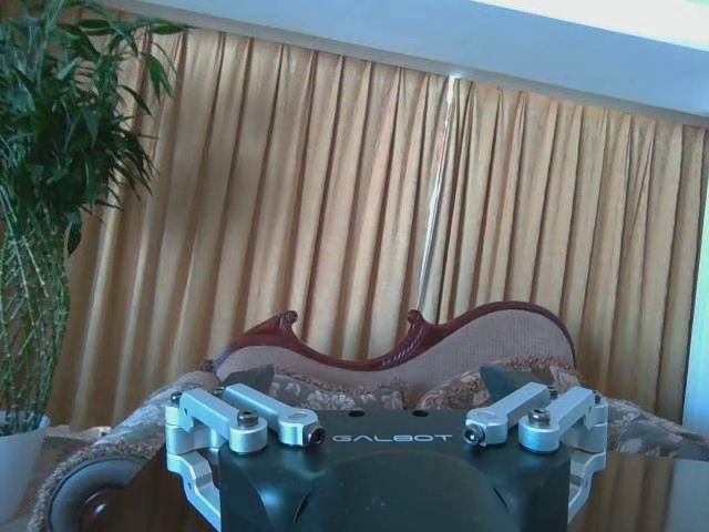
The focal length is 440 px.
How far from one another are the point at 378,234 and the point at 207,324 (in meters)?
1.089

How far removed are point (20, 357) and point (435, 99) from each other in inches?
94.69

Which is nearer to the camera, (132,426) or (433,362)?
(132,426)

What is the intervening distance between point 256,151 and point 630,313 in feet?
8.170

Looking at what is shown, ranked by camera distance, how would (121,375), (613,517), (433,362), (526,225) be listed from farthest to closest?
(526,225), (121,375), (433,362), (613,517)

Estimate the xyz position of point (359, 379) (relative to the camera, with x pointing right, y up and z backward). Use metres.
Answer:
(0.012, -0.458, -1.859)

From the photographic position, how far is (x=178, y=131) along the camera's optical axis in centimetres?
240.1

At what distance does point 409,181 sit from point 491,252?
2.162 feet

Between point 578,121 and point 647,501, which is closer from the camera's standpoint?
point 647,501

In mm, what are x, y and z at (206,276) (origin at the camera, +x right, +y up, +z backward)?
(-838, -25, -2434)

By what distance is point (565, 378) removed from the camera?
69.34 inches

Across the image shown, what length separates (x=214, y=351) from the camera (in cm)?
240.9

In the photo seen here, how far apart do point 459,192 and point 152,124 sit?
1.782 meters

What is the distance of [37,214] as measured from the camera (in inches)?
65.30

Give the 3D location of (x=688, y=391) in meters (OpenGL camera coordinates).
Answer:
(1.735, -0.626, -2.262)

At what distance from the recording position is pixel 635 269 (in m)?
2.739

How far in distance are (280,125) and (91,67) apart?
939mm

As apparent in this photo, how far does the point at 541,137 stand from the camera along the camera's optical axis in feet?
8.811

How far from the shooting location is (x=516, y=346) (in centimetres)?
195.2

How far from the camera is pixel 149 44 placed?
7.821 feet

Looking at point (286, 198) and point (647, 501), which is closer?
point (647, 501)

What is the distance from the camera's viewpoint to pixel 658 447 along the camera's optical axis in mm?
1256

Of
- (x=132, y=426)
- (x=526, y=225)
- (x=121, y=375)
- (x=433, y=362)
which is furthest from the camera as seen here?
(x=526, y=225)
